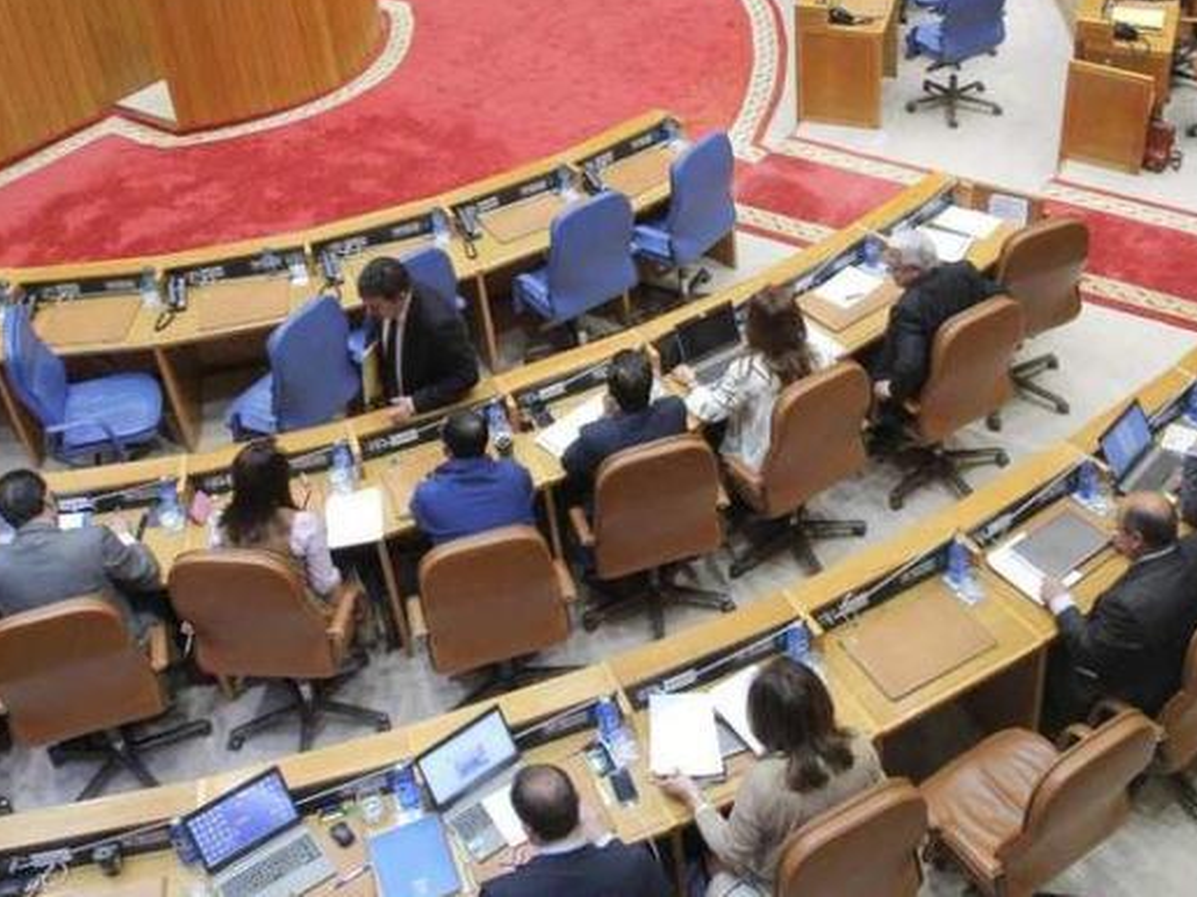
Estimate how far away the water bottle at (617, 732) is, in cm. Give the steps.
Edges: (598, 701), (629, 765)
True size ≈ 21.5 cm
Apparent size = √((629 - 598)² + (765 - 701)²) = 71 px
Focal length ≈ 1440 px
Distance = focal length × true size / apparent size = 1440 × 21.5 / 71 = 436.1 cm
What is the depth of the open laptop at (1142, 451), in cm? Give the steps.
Edges: (1107, 428), (1167, 486)
True size ≈ 31.1 cm
Apparent size = √((1167 - 1107)² + (486 - 428)²) = 83 px
Distance = focal length × true size / apparent size = 1440 × 31.1 / 83 = 539.6 cm
